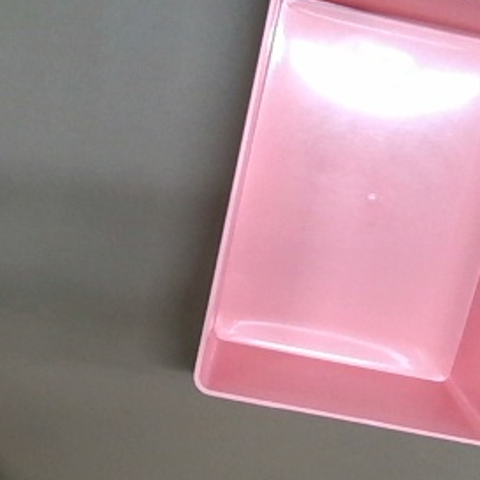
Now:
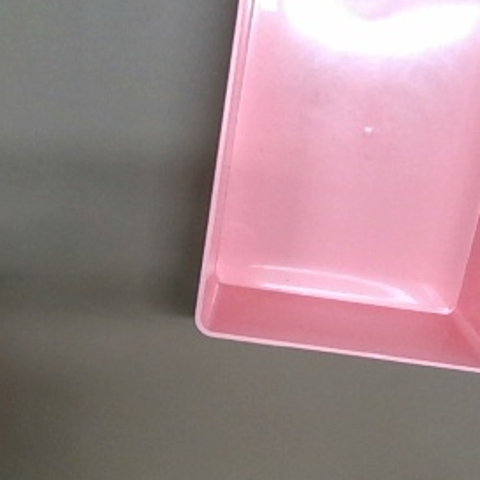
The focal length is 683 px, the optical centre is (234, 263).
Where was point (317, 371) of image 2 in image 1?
[310, 432]
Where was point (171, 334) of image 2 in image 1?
[168, 389]
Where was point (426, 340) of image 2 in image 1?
[421, 407]
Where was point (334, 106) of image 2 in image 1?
[341, 172]
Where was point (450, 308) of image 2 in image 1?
[445, 376]
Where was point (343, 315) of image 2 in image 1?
[339, 378]
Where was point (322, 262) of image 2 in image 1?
[321, 324]
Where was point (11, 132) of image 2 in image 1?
[22, 179]
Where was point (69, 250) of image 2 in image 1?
[70, 298]
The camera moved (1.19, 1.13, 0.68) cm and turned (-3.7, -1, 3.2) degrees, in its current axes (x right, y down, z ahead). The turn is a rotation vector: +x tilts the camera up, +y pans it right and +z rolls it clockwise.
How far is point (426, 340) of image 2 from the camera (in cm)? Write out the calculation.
Match in image 1: (421, 407)
Lens distortion: small
Without the rotation = (421, 407) rotated by (3.7, 1, -3.2) degrees = (438, 351)
Disparity in x = 438 - 426 = 12 px
Pixels from centre = 438 - 234 = 204 px
Depth = (focal length * move right - pixels from centre * move ahead) / disparity = (683 * 1.19 - 204 * 0.68) / 12 = (812.77 - 138.72) / 12 = 674.05 / 12 = 56.2 cm
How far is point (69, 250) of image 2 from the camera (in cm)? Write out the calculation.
Match in image 1: (70, 298)
Lens distortion: small
Without the rotation = (70, 298) rotated by (3.7, 1, -3.2) degrees = (84, 263)
Disparity in x = 84 - 69 = 15 px
Pixels from centre = 84 - 234 = -150 px
Depth = (focal length * move right - pixels from centre * move ahead) / disparity = (683 * 1.19 - (-150) * 0.68) / 15 = (812.77 - (-102)) / 15 = 914.77 / 15 = 61.0 cm
